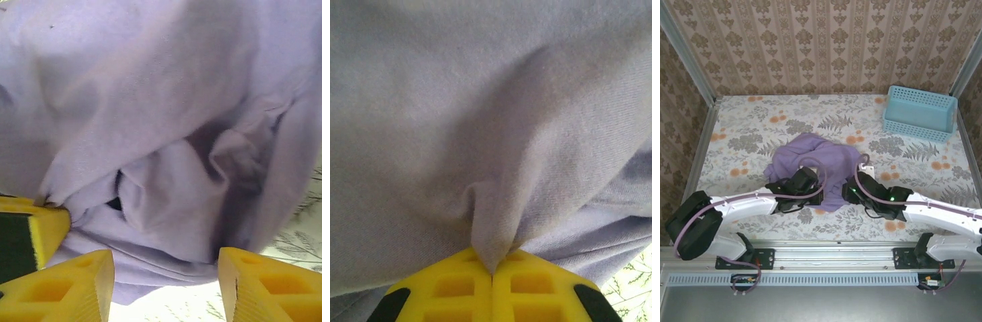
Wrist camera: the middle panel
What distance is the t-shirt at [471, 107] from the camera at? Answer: 0.127 metres
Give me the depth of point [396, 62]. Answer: 0.121 metres
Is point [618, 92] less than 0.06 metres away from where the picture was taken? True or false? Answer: False
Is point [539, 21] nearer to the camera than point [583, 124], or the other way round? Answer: Point [583, 124]
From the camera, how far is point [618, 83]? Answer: 0.096 metres
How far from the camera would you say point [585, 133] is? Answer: 0.093 metres
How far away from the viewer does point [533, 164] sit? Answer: 0.088 metres
